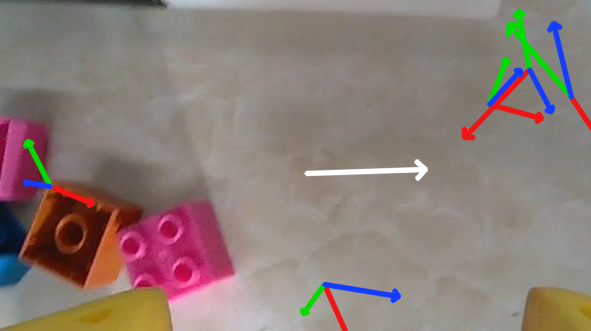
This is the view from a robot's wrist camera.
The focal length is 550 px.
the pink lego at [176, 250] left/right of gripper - left
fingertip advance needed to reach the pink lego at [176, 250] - 9 cm
